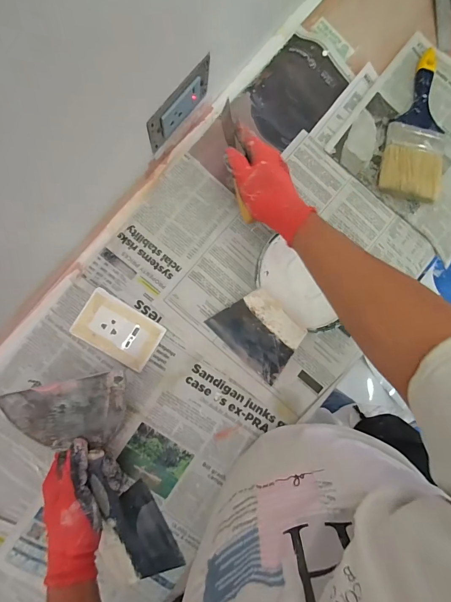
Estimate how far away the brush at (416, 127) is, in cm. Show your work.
Opposite edges: (433, 48), (406, 199)
Physical span parallel to the image plane ≈ 25.3 cm
Span in pixels = √((433 - 406)² + (199 - 48)²) = 153 px
Focal length ≈ 320 px
Distance from the camera = focal length · physical span / span in pixels = 320 · 25.3 / 153 = 52.9 cm
